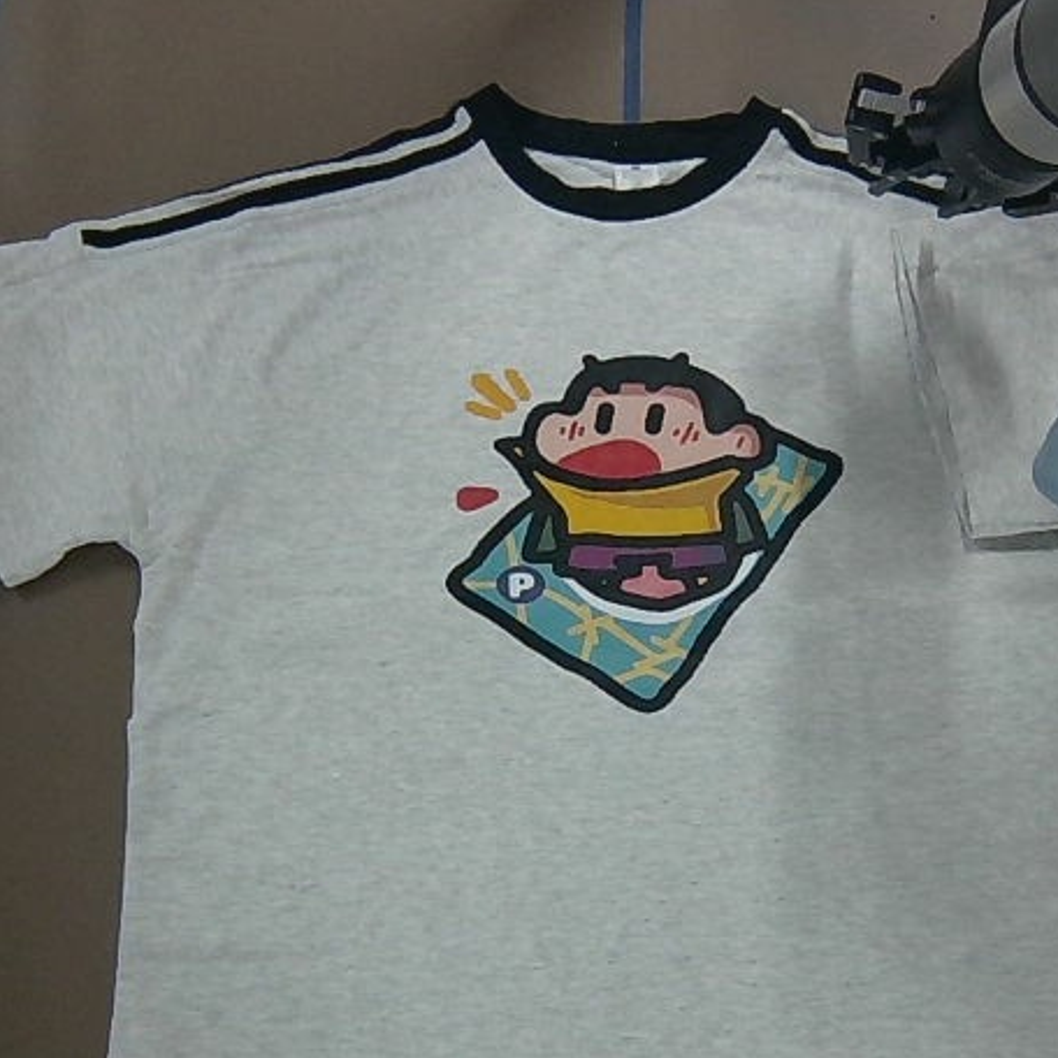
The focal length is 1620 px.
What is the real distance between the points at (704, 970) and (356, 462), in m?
0.34
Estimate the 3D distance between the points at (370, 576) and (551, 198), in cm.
26.0
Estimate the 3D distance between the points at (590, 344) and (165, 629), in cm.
28.4
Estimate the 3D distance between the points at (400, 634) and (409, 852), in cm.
11.9
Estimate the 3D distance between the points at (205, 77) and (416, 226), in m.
0.18
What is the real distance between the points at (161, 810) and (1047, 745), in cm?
45.7
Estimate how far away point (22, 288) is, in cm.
93.1
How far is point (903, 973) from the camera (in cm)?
79.9
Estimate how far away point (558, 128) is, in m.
0.98
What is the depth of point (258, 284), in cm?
93.6
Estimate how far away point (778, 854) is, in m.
0.82
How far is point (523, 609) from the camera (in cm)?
86.2
